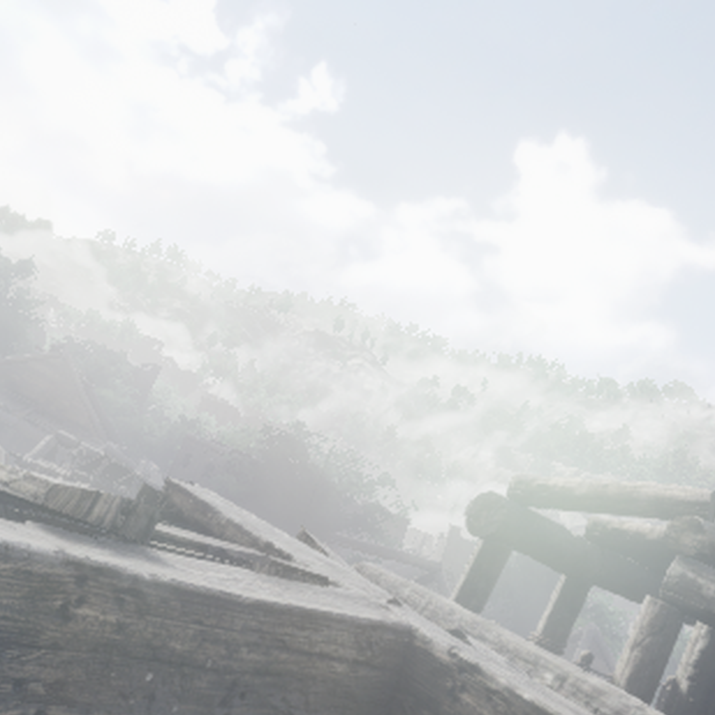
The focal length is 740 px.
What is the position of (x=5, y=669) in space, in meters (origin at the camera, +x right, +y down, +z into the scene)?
(-0.97, 0.82, 2.22)

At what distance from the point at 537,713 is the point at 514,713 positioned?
0.10 meters

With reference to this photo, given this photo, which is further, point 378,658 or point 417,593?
point 417,593

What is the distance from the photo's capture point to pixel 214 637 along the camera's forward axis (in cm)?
273

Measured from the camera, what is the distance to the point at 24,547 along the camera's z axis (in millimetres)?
2169

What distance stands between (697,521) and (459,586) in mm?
3143

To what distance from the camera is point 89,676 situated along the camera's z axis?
2417 millimetres

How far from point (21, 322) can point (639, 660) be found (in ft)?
171

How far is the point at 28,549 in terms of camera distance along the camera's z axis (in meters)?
2.18

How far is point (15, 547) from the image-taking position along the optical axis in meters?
2.15

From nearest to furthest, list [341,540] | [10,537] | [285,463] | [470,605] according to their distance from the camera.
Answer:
[10,537] < [470,605] < [341,540] < [285,463]

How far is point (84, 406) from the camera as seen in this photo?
40.8 meters

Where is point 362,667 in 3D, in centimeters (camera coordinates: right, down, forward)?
(1, 124, 340)

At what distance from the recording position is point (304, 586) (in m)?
3.46

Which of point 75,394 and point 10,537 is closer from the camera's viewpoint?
point 10,537

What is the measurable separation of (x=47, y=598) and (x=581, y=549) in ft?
33.9

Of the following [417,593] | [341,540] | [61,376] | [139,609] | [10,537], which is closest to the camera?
[10,537]

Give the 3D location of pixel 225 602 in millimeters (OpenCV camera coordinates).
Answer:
(-454, 796, 2729)

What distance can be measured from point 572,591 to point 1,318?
48935 mm

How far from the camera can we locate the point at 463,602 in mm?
10184

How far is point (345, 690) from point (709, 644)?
835 centimetres

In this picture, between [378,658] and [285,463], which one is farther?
[285,463]

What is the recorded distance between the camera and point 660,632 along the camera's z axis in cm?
850
